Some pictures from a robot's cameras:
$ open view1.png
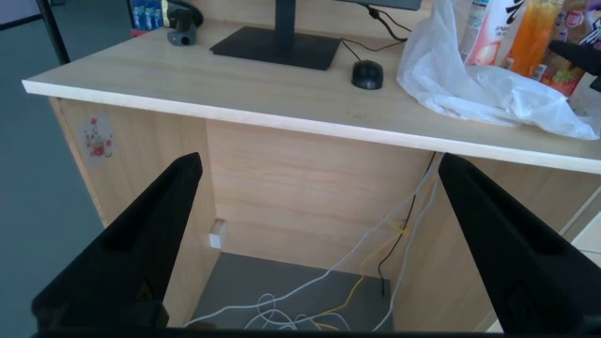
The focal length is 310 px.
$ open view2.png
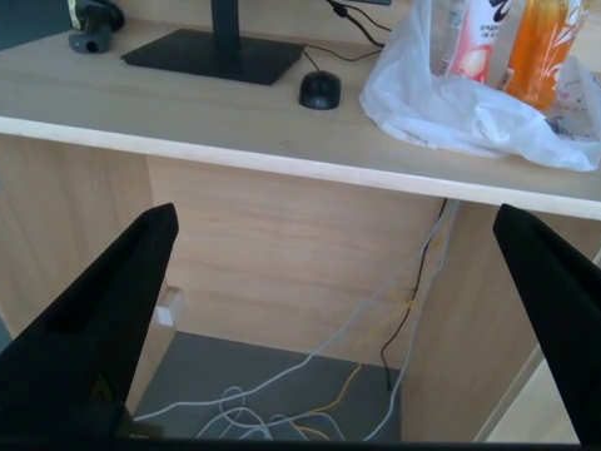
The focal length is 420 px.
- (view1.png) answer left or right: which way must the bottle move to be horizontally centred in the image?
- left
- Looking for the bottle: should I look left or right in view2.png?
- right
